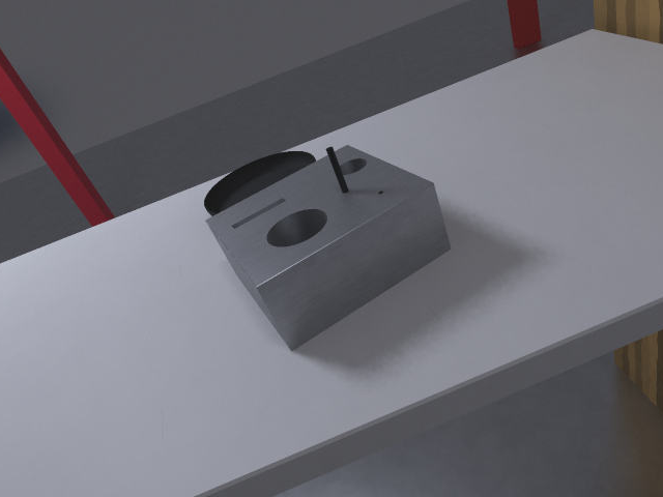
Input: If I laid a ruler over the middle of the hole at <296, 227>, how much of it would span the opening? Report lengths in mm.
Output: 53 millimeters.
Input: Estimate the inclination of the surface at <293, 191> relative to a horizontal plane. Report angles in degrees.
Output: 0 degrees.
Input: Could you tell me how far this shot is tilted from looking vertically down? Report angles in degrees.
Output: 59 degrees.
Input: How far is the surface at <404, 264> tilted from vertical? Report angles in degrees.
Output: 0 degrees.
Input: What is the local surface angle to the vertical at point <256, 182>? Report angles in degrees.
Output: 88 degrees.
